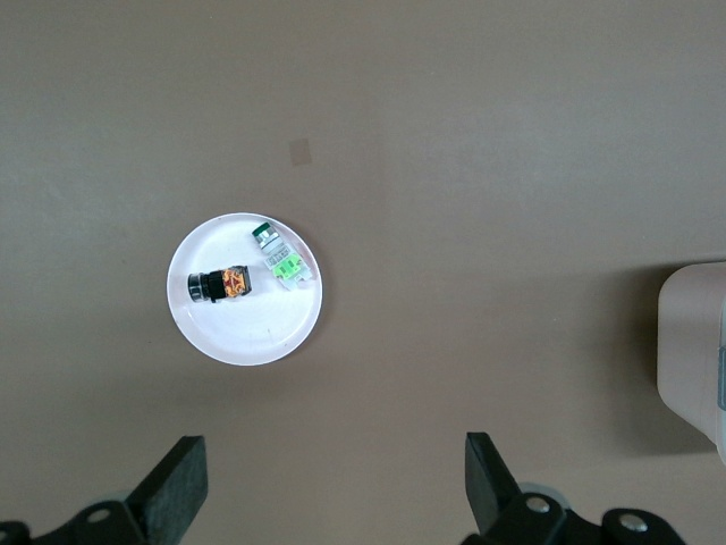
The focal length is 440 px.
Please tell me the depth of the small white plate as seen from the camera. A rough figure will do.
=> about 55 cm
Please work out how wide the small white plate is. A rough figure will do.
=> about 19 cm
